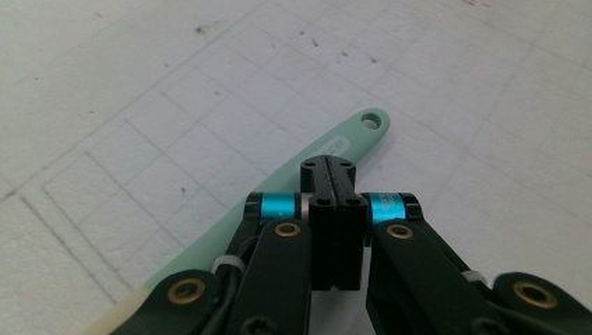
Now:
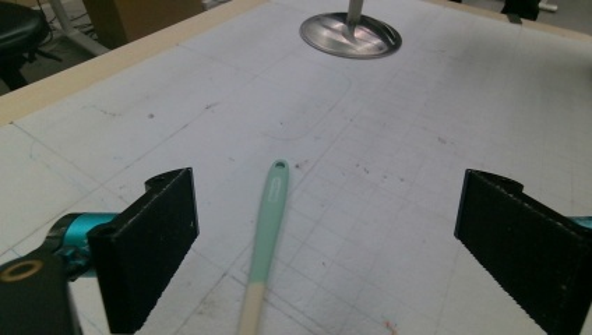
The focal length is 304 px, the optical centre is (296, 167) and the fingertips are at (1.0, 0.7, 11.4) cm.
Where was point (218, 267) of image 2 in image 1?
[7, 180]
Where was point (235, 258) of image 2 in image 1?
[40, 169]
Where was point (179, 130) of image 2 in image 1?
out of view
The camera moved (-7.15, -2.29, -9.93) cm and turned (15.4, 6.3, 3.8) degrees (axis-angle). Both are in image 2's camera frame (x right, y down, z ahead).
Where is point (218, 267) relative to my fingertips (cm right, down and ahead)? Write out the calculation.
Same point in image 1: (7, 180)
Lens distortion: small
With the camera's turn undone = (7, 180) rotated by (-15.4, -6.3, -3.8) degrees = (-82, 297)
Disparity in x = -82 - 218 = -300 px
Pixels from centre = -82 - 296 = -378 px
Depth = (focal length · move right - pixels from centre · move ahead) / disparity = (304 · (-7.15) - (-378) · (-9.93)) / (-300) = (-2173.6 - 3753.54) / (-300) = -5927.14 / (-300) = 19.8 cm
Right of the camera = (x - centre x) · depth / focal length = (218 - 296) · 19.8 / 304 = -5.1 cm
Down from the camera = (y - centre y) · depth / focal length = (267 - 167) · 19.8 / 304 = 6.5 cm
From the fingertips = (right, down, depth) - fingertips = (-5.1, 6.5, 19.8) - (1.0, 0.7, 11.4) = (-6.1, 5.8, 8.4) cm
If I closed now, would that point be between the fingertips? no
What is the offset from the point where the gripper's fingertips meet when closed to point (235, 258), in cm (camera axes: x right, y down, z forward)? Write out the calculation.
Same point in image 1: (40, 169)
Lens distortion: small
With the camera's turn undone = (40, 169) rotated by (-15.4, -6.3, -3.8) degrees = (-35, 280)
Disparity in x = -35 - 235 = -270 px
Pixels from centre = -35 - 296 = -331 px
Depth = (focal length · move right - pixels from centre · move ahead) / disparity = (304 · (-7.15) - (-331) · (-9.93)) / (-270) = (-2173.6 - 3286.83) / (-270) = -5460.43 / (-270) = 20.2 cm
Right of the camera = (x - centre x) · depth / focal length = (235 - 296) · 20.2 / 304 = -4.1 cm
Down from the camera = (y - centre y) · depth / focal length = (258 - 167) · 20.2 / 304 = 6.0 cm
From the fingertips = (right, down, depth) - fingertips = (-4.1, 6.0, 20.2) - (1.0, 0.7, 11.4) = (-5.1, 5.3, 8.8) cm
If I closed now, would that point be between the fingertips? no
